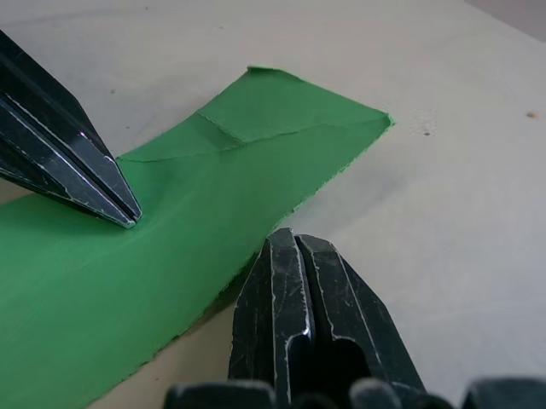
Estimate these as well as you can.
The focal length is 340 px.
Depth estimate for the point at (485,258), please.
11 centimeters
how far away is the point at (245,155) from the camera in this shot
13 centimeters
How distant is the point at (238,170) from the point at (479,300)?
9 centimeters
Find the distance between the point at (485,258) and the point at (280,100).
10 centimeters
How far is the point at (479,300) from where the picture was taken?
10 centimeters
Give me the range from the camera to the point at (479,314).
10 centimeters
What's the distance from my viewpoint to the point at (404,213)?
12 centimeters
